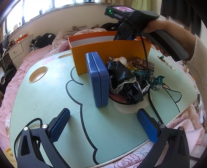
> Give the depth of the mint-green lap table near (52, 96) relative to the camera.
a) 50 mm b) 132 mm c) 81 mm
b) 132 mm
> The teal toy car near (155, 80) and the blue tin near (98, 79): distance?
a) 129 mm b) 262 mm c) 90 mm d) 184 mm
a) 129 mm
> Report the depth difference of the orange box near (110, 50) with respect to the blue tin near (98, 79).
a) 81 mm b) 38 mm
a) 81 mm
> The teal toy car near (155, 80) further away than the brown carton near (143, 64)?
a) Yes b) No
b) No
